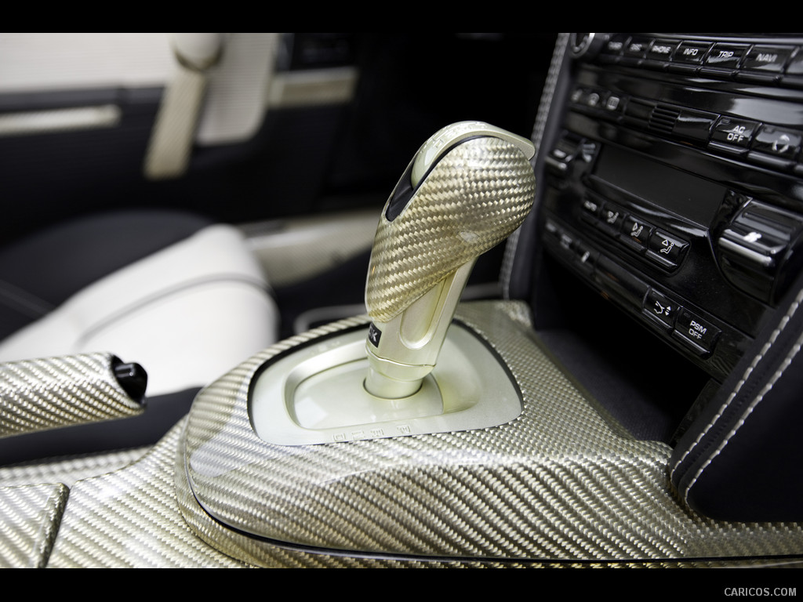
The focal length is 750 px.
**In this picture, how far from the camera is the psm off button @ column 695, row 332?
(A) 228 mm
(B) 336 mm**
(B)

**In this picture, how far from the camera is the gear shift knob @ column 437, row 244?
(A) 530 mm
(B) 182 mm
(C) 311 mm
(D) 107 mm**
(C)

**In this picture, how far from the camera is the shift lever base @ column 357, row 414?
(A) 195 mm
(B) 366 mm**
(B)

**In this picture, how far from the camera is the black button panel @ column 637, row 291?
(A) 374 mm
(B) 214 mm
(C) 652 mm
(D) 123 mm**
(A)

